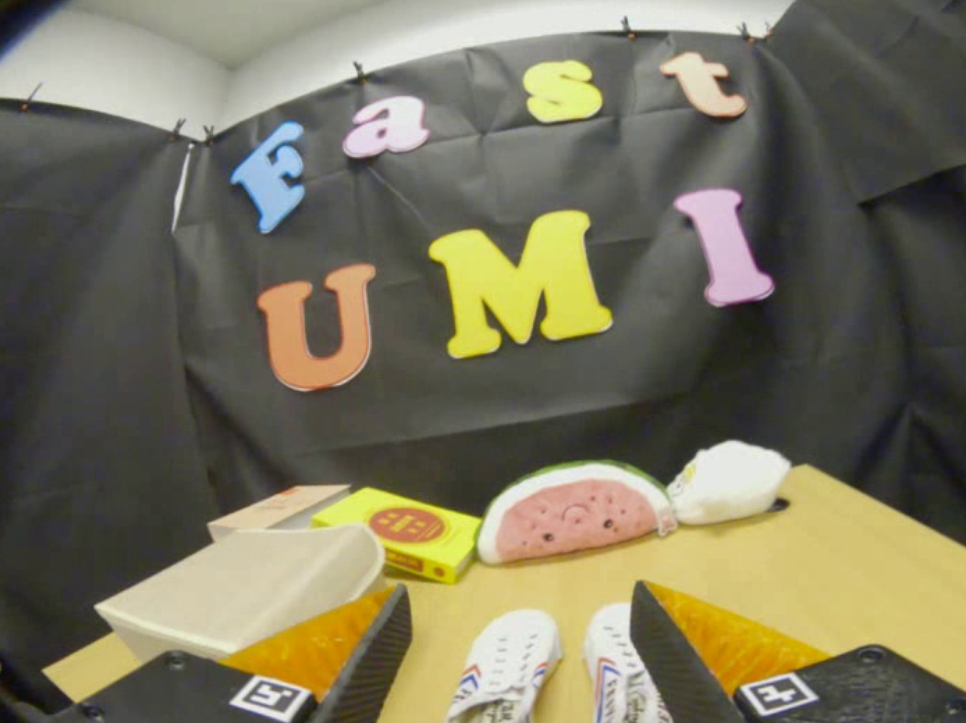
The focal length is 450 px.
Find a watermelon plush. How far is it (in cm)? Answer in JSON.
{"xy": [575, 515], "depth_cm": 60.3}
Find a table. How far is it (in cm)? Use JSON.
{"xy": [880, 574], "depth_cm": 32.0}
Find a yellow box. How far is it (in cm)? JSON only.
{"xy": [400, 533], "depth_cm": 61.2}
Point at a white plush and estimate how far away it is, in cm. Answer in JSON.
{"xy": [730, 481], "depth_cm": 58.1}
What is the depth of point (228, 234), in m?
0.99
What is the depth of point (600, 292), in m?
0.92
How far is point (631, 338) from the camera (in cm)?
91.2
